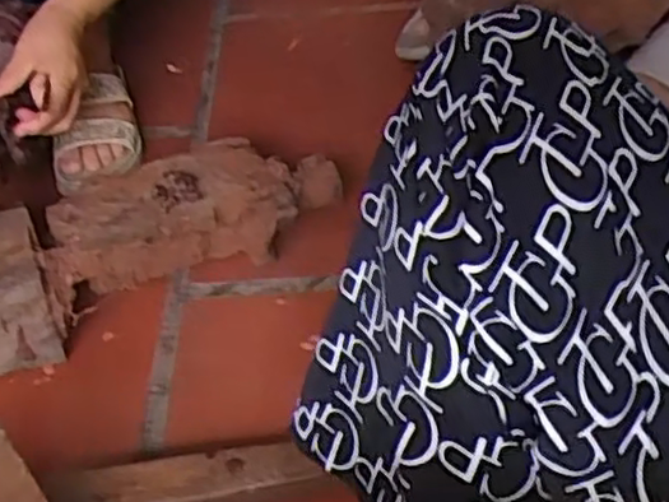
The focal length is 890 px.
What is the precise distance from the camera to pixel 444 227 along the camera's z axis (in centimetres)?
43.2

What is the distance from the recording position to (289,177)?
80.8 cm

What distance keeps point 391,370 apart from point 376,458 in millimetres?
54

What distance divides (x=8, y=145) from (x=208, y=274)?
0.211 metres

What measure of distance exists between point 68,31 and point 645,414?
2.139ft

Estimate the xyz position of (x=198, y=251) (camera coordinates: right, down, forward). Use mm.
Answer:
(-120, 1, 779)

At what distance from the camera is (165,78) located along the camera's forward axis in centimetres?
105.8

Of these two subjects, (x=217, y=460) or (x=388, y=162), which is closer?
(x=388, y=162)

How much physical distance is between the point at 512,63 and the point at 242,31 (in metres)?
0.720

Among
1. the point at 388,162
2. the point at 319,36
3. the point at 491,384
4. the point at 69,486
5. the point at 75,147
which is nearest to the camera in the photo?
the point at 491,384

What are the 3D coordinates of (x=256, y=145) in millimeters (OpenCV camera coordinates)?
(-76, -103, 874)

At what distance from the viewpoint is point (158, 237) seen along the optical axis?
742 mm

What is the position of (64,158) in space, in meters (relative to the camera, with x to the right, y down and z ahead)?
(-0.283, -0.097, 0.922)

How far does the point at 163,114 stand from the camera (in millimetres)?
1028

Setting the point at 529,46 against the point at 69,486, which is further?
the point at 69,486

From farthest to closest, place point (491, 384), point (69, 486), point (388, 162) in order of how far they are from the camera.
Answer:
point (69, 486), point (388, 162), point (491, 384)

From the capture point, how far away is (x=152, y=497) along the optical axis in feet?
2.050

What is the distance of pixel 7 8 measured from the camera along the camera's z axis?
36.08 inches

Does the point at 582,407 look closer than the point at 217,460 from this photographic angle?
Yes

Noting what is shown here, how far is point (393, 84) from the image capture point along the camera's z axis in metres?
1.186

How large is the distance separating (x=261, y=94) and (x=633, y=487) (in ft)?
2.808

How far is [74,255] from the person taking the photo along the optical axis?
73.4 centimetres

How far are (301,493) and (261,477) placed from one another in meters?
0.031
